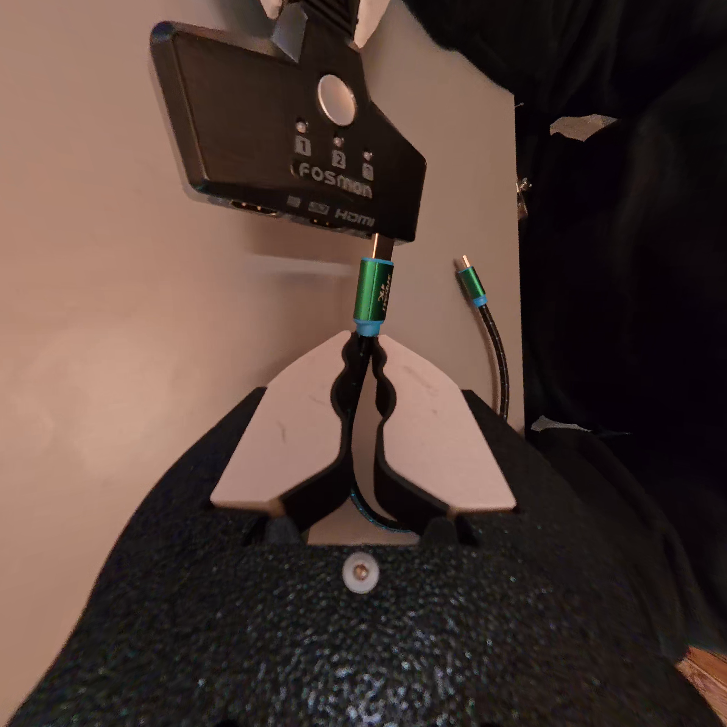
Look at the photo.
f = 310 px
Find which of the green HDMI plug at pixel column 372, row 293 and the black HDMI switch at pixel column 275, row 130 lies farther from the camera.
Between the green HDMI plug at pixel column 372, row 293 and the black HDMI switch at pixel column 275, row 130, the one lying at greater depth is the green HDMI plug.
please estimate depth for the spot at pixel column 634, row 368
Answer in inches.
The spot at pixel column 634, row 368 has a depth from the camera of 11.6 in.
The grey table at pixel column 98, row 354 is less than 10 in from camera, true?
yes
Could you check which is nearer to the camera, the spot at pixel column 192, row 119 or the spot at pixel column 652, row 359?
Of the spot at pixel column 192, row 119 and the spot at pixel column 652, row 359, nearest the camera position is the spot at pixel column 192, row 119.
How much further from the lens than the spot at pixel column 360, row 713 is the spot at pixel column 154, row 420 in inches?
The distance from the camera to the spot at pixel column 154, row 420 exceeds that to the spot at pixel column 360, row 713 by 5.3 in.
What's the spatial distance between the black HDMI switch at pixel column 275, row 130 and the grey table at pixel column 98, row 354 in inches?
The direct distance between the black HDMI switch at pixel column 275, row 130 and the grey table at pixel column 98, row 354 works out to 5.8 in.
